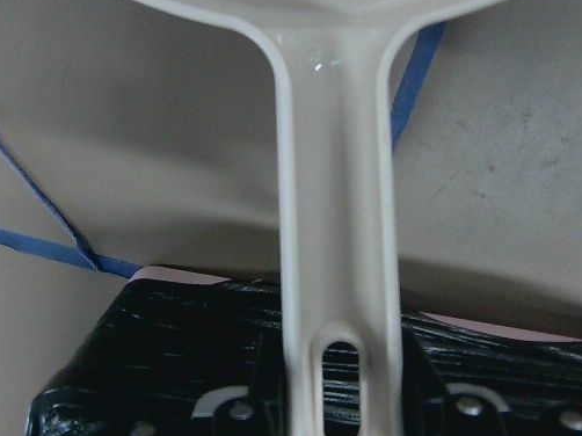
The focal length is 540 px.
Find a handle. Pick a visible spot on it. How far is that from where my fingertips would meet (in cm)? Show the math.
Where the fingertips would meet: at (337, 365), depth ≈ 16.0 cm
Handle: at (340, 258), depth ≈ 14.4 cm
Ahead = object depth - fingertip depth = 14.4 - 16.0 = -1.6 cm
Right of the fingertips ≈ 0.0 cm
Down from the fingertips ≈ -3.5 cm
Total distance = √(ahead² + right² + down²) = √((-1.6)² + 0.0² + (-3.5)²) = 3.8 cm
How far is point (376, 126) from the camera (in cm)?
14.4
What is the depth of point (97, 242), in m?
0.269
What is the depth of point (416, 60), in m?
0.245
